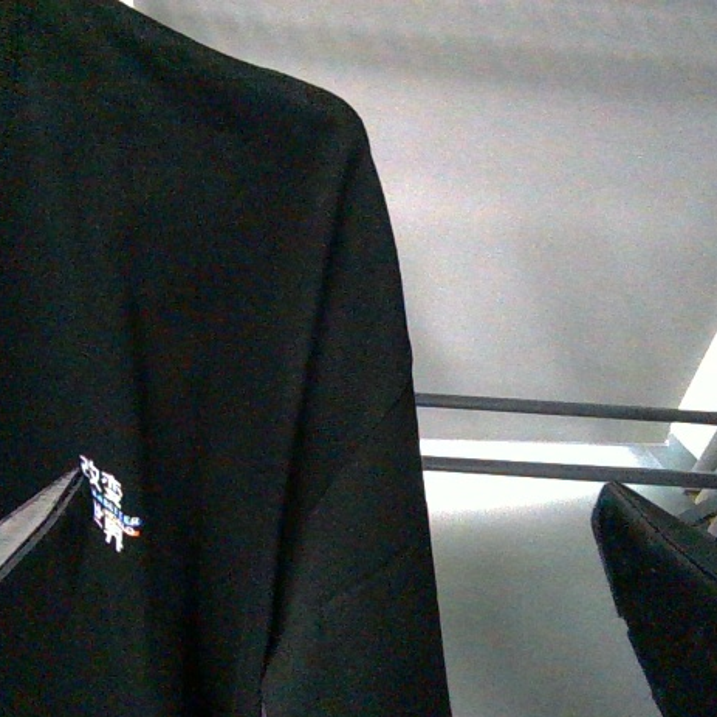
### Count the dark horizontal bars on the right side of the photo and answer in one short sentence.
There are two dark horizontal bars.

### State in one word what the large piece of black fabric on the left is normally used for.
Wearing

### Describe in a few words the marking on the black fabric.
White East Asian characters with small colored lettering

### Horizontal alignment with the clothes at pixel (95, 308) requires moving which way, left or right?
left

